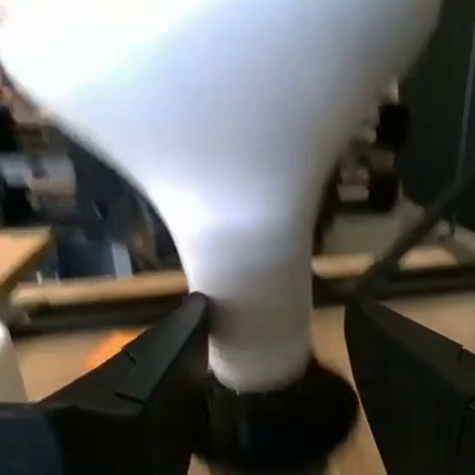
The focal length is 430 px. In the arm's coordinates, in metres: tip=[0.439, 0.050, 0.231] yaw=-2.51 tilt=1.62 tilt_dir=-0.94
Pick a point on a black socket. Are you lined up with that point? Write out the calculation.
Black socket: pixel (276, 408)
Spot straight below the gripper: (285, 316)
Offset right in the picture: about -0.003 m
Offset up in the picture: about 0.002 m
Picture right, in the arm's axes = (cos(yaw), sin(yaw)) = (cos(-2.51), sin(-2.51)) = (-0.807, -0.590)
Picture up, in the arm's axes = (-sin(yaw), cos(yaw)) = (0.590, -0.807)
Move = offset right * picture right + offset up * picture up = -0.003 * (-0.807, -0.590) + 0.002 * (0.590, -0.807) = (0.004, 0.000) m
Goal = tip + move = (0.439, 0.050) + (0.004, 0.000) = (0.443, 0.050) m
Length of the move = sqrt(0.004^2 + 0.000^2) = 0.004 m
Lined up (within 0.02 m)? 0.004 < 0.02, so yes
